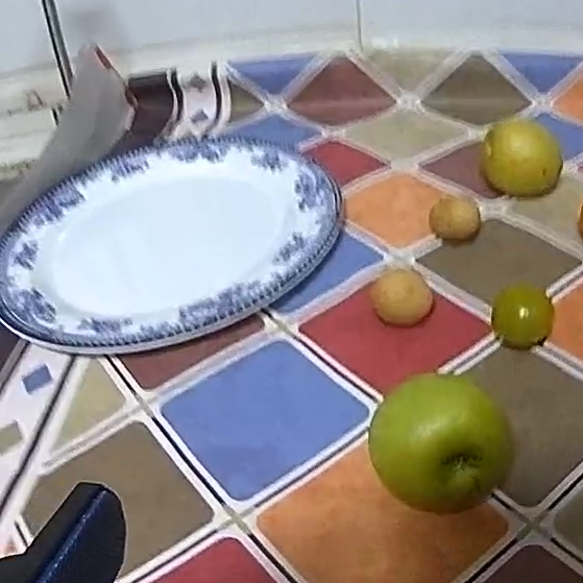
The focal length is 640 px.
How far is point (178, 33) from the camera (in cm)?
50.1
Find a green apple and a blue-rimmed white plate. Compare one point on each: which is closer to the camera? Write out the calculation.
Green apple: at (437, 441), depth ≈ 20.6 cm
Blue-rimmed white plate: at (153, 248), depth ≈ 36.5 cm
Depths: 20.6 < 36.5
Closer: green apple
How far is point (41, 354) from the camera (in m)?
0.302
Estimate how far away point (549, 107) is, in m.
0.495
